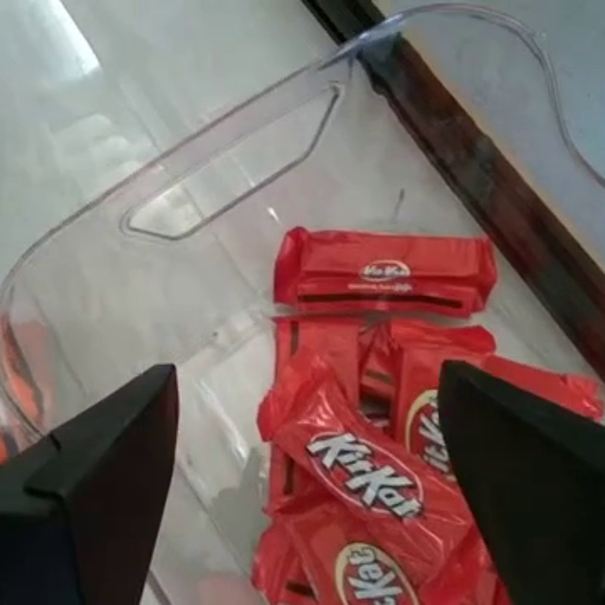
forward reach from the fingertips to the red candies at (373, 268) (centimeters): 10.7
left or right from the jaws to the red candies at (373, 268): right
